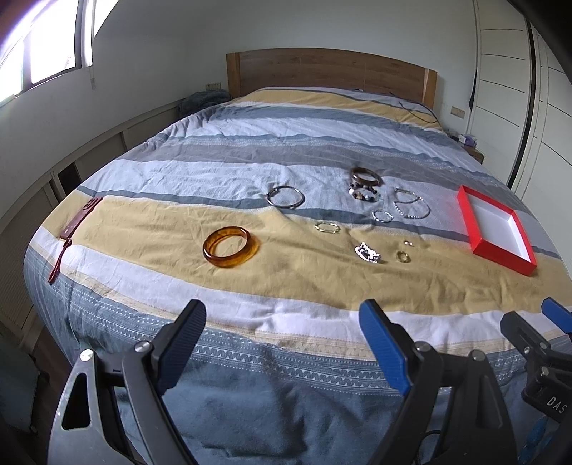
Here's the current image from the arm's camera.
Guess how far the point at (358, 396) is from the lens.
approx. 162 mm
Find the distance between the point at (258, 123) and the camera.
approx. 880 mm
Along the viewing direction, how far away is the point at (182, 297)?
approx. 255 mm
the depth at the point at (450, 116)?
approx. 1386 mm
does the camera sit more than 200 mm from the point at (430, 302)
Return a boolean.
true
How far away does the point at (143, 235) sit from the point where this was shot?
approx. 340 mm
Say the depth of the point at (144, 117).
approx. 1265 mm
